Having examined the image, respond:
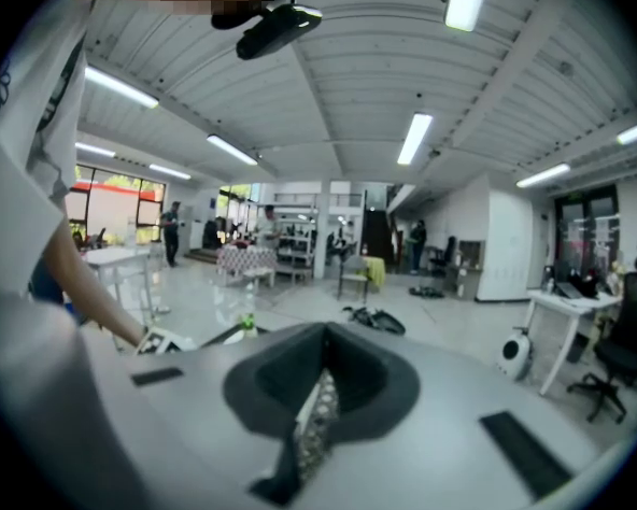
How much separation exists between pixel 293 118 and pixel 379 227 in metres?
5.579

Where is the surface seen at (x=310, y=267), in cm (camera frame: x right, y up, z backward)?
(-18.9, -29.1, -378.5)

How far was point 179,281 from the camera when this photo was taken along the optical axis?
285.6cm

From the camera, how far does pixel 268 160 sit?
11.751ft

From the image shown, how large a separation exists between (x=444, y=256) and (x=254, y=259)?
471.5 cm

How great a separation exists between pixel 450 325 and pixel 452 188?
12.247ft

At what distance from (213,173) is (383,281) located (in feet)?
18.109

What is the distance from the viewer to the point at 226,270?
2836mm

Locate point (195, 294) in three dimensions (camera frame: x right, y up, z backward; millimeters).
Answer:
(-2141, -707, -2440)

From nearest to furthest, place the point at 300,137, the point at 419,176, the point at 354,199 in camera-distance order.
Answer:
the point at 300,137 → the point at 419,176 → the point at 354,199

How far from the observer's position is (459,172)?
2.590 m

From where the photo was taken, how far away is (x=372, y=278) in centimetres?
309.6

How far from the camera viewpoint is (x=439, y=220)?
4227mm

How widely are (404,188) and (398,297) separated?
363.8 centimetres

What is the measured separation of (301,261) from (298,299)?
1.446 metres

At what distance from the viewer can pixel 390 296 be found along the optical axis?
3.054 meters

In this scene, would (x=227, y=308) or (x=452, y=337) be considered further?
(x=227, y=308)

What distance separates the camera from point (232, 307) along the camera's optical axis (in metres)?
2.248

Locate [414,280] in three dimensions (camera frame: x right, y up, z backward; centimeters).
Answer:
(236.6, -65.2, -362.0)

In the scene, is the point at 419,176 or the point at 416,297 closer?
the point at 416,297

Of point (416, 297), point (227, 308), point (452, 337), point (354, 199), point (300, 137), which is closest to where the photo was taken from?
point (452, 337)

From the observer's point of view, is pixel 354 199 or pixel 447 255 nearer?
pixel 447 255

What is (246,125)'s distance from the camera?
2.165m
